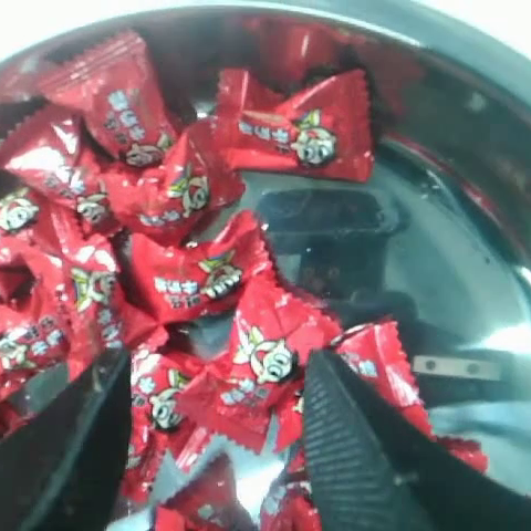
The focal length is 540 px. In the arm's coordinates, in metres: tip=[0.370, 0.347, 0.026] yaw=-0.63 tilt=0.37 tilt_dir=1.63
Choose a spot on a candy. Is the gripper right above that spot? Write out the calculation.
Candy: at (263, 358)
Where the gripper would land: (238, 361)
Offset right in the picture ≈ 0.007 m
Offset up in the picture ≈ 0.001 m
Picture right, in the arm's axes = (cos(yaw), sin(yaw)) = (cos(-0.63), sin(-0.63)) = (0.808, -0.589)
Picture up, in the arm's axes = (-sin(yaw), cos(yaw)) = (0.589, 0.808)
Move = offset right * picture right + offset up * picture up = 0.007 * (0.808, -0.589) + 0.001 * (0.589, 0.808) = (0.006, -0.003) m
New position = tip + move = (0.370, 0.347) + (0.006, -0.003) = (0.376, 0.344) m
Distance to move = sqrt(0.006^2 + (-0.003)^2) = 0.007 m
Lined up (within 0.02 m)? 0.007 < 0.02, so yes
